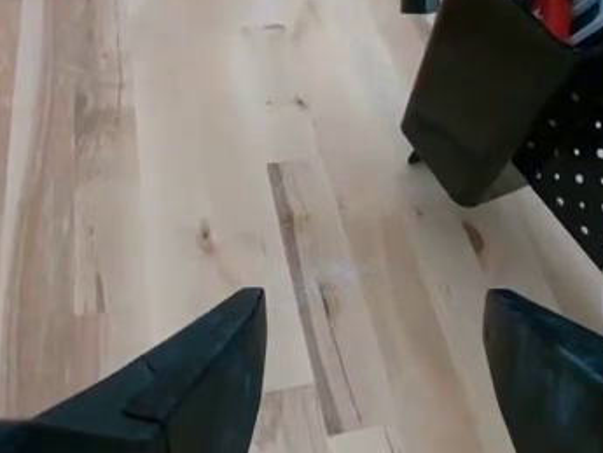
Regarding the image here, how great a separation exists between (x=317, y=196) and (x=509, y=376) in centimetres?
32.1

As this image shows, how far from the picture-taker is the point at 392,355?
35.0cm

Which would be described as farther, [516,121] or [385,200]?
[385,200]

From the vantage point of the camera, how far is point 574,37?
0.264 m

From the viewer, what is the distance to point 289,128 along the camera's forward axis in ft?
1.454

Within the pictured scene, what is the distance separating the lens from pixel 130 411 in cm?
6.2

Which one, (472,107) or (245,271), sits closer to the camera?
(472,107)

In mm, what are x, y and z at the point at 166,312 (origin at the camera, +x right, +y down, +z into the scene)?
(-82, 52, 352)

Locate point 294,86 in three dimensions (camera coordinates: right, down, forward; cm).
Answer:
(-0.5, -11.7, 46.9)

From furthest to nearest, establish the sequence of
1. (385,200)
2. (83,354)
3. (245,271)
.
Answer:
1. (385,200)
2. (245,271)
3. (83,354)

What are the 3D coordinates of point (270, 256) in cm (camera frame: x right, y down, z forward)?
(-2.1, 2.0, 38.0)

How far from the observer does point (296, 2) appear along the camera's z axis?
1.737 ft

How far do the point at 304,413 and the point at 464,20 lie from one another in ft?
0.761

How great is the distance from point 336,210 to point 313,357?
0.110 m

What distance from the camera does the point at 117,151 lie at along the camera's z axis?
416mm

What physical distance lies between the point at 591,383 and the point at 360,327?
0.292m

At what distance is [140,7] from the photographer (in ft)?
1.650

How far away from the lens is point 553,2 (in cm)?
27.4

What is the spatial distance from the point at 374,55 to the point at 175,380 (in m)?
0.470

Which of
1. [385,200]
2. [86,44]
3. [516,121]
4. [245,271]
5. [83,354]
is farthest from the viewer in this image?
[86,44]

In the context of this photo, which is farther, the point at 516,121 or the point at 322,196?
the point at 322,196

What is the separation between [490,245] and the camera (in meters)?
0.401

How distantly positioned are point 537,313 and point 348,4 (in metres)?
0.500
